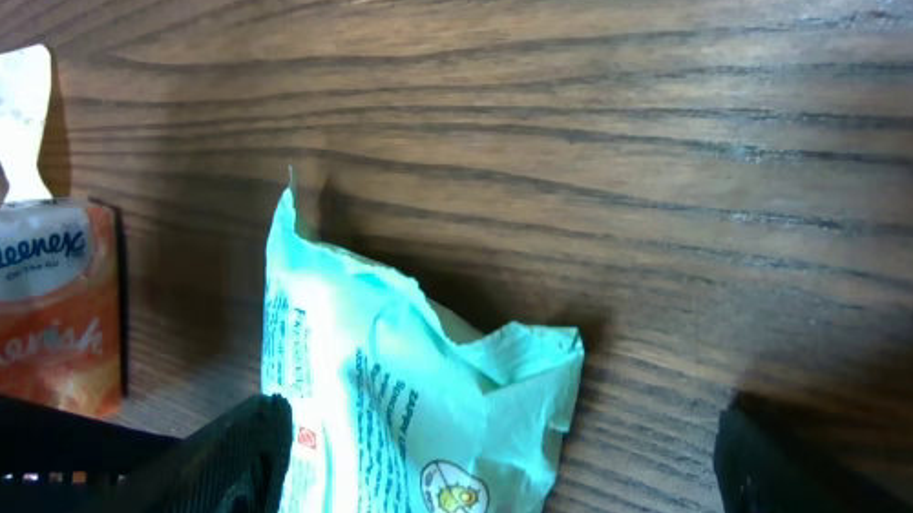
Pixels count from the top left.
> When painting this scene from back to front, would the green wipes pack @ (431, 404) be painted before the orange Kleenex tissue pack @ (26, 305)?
no
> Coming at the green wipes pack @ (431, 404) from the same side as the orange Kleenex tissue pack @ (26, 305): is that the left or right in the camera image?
left
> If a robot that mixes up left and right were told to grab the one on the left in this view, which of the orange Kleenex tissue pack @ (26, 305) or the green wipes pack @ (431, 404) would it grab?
the green wipes pack
